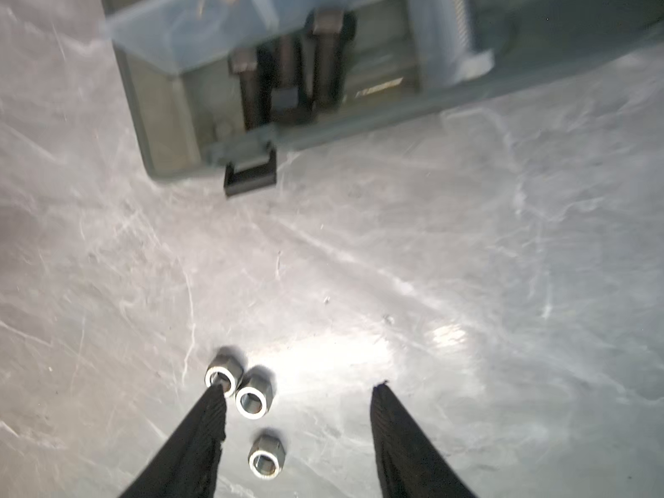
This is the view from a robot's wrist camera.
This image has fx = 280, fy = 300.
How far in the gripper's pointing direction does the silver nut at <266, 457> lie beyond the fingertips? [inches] 2in
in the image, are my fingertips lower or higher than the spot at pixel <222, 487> higher
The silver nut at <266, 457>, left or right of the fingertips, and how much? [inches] 1in to the left
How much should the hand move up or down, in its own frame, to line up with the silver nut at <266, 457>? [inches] 6in down
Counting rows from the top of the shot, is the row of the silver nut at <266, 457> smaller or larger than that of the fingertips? larger
